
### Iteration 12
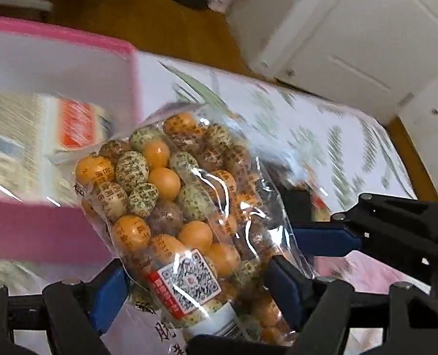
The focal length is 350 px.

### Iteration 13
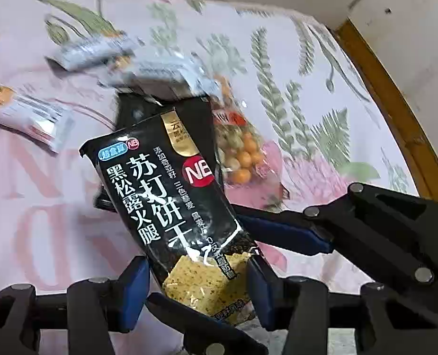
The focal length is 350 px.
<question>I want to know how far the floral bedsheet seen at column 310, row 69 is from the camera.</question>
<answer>Depth: 54.1 centimeters.</answer>
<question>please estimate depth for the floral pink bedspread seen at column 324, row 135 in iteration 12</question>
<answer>Maybe 61.9 centimeters.</answer>
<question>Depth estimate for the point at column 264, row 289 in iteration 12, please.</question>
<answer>Somewhere near 14.7 centimeters.</answer>
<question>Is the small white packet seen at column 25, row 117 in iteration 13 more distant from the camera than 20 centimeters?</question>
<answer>Yep.</answer>
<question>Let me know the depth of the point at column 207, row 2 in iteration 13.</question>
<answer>It's about 53.5 centimeters away.</answer>
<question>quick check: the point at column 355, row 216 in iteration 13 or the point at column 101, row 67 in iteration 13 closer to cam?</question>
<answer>The point at column 355, row 216 in iteration 13, by the look of it.</answer>
